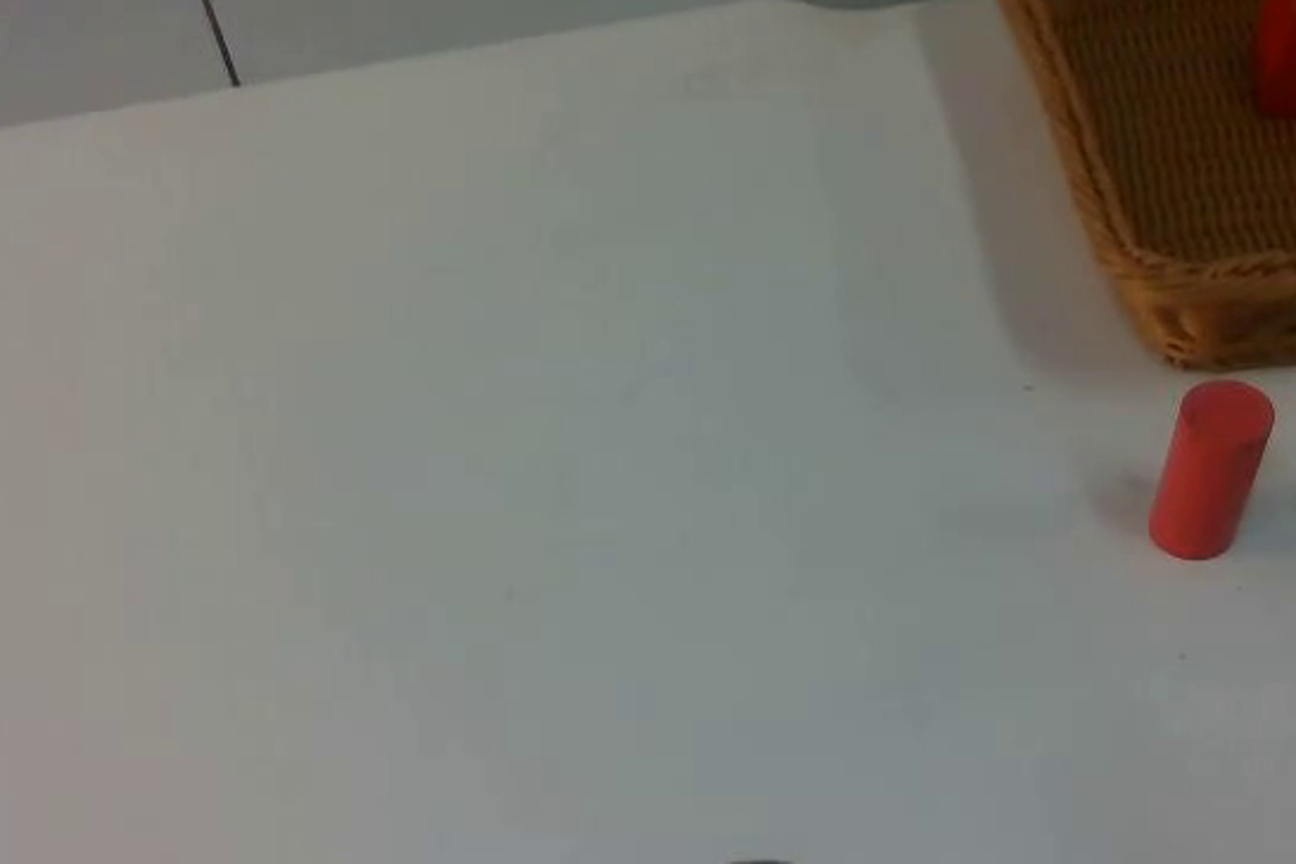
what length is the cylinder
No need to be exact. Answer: 6 centimetres
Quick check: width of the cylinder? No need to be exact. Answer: 3 centimetres
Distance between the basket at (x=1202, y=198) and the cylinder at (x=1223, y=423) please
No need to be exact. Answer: 20 centimetres
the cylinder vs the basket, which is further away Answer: The basket
